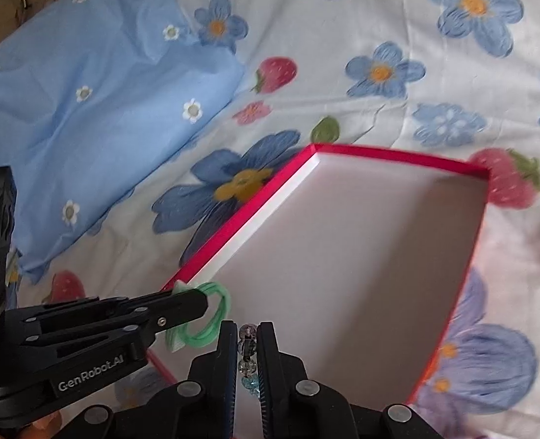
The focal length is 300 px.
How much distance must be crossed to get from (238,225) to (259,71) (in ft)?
1.60

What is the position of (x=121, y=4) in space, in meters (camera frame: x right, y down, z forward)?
(-0.385, -0.613, 0.607)

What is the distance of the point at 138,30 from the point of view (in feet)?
2.07

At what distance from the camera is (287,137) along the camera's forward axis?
18.90 inches

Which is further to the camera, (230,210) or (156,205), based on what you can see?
(156,205)

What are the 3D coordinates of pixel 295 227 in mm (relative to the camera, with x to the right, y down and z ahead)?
(25, 8, 296)

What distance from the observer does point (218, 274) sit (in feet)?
0.92

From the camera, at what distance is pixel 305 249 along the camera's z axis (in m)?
0.27

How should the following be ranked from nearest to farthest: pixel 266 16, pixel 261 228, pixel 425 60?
1. pixel 261 228
2. pixel 425 60
3. pixel 266 16

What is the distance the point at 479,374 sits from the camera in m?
0.14

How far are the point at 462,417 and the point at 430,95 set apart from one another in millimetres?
450

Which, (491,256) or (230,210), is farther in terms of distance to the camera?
(230,210)

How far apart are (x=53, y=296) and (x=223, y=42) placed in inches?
26.08

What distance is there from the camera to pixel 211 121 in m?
0.62

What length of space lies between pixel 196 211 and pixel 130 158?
9.16 inches

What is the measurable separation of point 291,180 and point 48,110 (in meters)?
0.59

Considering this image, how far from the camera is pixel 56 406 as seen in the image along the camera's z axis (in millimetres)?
76

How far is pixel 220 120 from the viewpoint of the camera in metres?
0.61

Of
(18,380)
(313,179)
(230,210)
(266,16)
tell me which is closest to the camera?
(18,380)

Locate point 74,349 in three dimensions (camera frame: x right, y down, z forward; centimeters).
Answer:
(-8.3, 5.4, 10.0)

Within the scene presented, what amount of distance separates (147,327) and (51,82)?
2.283ft

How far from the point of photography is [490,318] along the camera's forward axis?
0.16m

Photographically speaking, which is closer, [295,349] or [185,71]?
[295,349]
